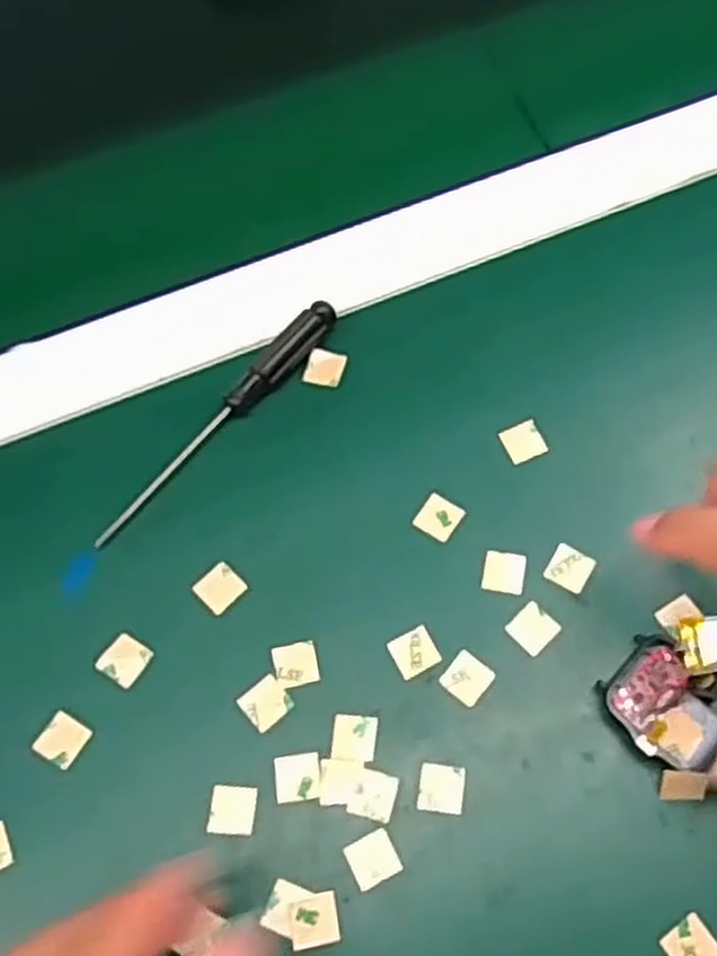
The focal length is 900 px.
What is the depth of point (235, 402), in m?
0.357
